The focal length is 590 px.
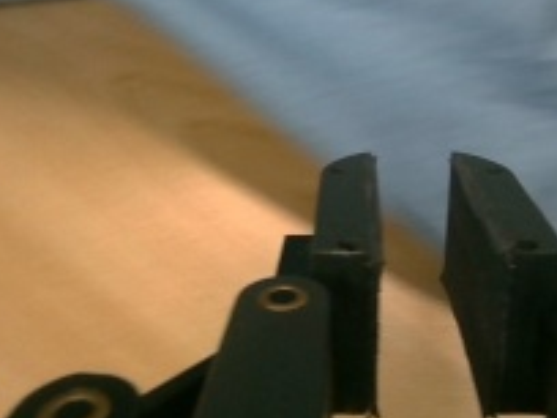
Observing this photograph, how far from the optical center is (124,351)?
0.479ft

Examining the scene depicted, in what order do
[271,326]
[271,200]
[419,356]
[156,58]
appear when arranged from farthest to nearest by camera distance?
[156,58], [271,200], [419,356], [271,326]

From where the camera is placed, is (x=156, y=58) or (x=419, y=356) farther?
(x=156, y=58)

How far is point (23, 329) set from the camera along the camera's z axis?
0.500 feet

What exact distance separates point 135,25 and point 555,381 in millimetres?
158

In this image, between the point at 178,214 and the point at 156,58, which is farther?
the point at 156,58

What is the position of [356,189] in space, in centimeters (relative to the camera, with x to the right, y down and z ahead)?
(1.2, -0.3, 8.6)

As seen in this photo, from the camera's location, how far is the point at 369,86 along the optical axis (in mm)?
152

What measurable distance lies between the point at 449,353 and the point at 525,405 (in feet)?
0.192

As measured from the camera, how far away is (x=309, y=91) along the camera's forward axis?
156 millimetres

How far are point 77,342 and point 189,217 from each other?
0.127 feet

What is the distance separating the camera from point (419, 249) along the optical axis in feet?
0.445

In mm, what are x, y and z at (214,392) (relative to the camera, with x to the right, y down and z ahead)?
(-6, 17, 57)

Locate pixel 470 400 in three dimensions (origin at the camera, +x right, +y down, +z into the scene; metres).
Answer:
(0.042, 0.042, 0.128)

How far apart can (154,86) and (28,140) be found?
0.037 metres

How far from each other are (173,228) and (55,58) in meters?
0.070

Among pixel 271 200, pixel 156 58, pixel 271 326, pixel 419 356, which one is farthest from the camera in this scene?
pixel 156 58

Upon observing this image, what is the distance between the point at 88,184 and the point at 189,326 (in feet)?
0.161

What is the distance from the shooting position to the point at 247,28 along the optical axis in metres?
0.164

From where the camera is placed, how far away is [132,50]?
0.181 m

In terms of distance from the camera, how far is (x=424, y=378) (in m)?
0.131

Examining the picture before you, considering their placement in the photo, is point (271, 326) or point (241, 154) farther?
point (241, 154)

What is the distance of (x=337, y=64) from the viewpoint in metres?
0.157
